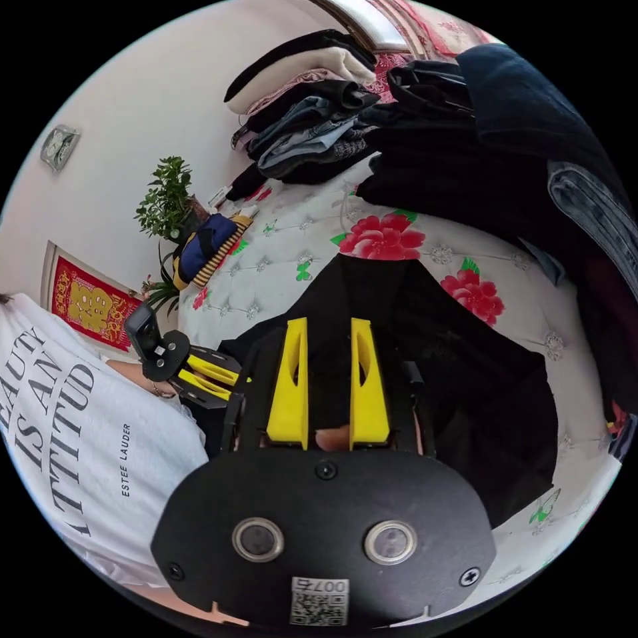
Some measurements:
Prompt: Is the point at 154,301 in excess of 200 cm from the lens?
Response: no

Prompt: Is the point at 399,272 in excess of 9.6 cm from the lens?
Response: yes

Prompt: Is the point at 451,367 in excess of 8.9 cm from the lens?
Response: yes

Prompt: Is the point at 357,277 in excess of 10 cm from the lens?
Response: yes

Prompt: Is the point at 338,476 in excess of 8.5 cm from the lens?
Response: no

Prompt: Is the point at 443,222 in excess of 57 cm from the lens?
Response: no

